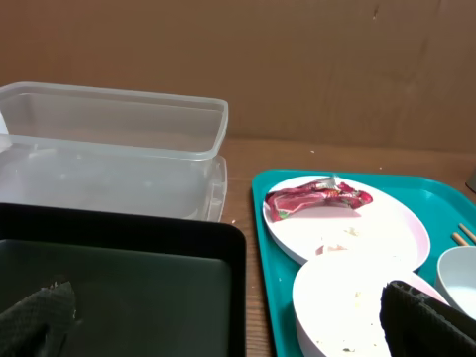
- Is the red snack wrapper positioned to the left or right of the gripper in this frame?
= right
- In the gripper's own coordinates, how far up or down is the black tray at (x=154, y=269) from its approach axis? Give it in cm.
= down 14.5
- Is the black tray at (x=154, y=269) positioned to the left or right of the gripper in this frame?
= left
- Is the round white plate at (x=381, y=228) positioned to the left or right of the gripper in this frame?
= right
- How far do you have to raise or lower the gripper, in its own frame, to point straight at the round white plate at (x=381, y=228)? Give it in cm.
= down 15.2
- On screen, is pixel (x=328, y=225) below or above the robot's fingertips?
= Above
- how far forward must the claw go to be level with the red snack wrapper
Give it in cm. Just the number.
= 27.4
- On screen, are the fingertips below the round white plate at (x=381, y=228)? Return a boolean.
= True
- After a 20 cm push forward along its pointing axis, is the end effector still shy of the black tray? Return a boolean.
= False
